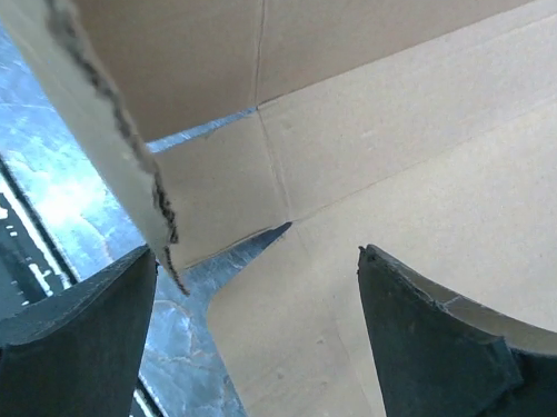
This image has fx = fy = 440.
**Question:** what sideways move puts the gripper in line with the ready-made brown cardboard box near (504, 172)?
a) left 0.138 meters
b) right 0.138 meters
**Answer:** b

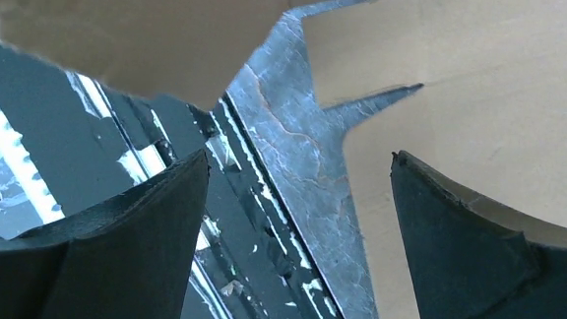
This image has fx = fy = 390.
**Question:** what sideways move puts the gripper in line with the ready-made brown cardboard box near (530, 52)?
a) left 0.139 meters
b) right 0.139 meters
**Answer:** b

